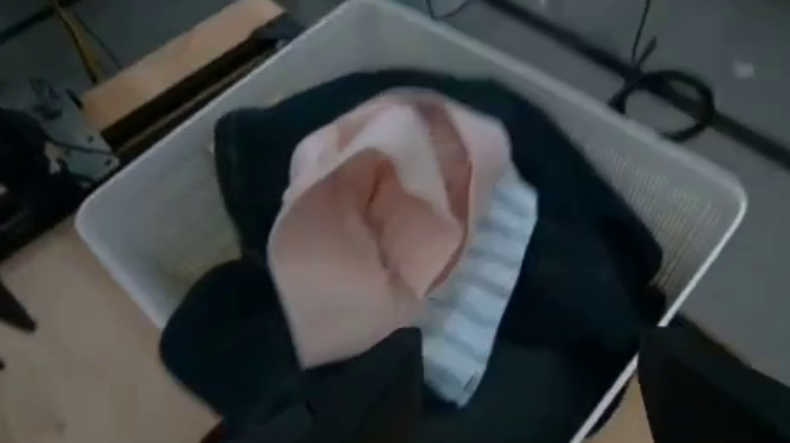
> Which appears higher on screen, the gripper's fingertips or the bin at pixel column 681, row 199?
The bin at pixel column 681, row 199
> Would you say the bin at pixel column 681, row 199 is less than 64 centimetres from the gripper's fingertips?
Yes
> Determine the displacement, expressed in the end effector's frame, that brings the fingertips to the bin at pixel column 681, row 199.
13.4 centimetres to the right, then 4.8 centimetres down, then 28.9 centimetres forward
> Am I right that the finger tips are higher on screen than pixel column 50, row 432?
Yes
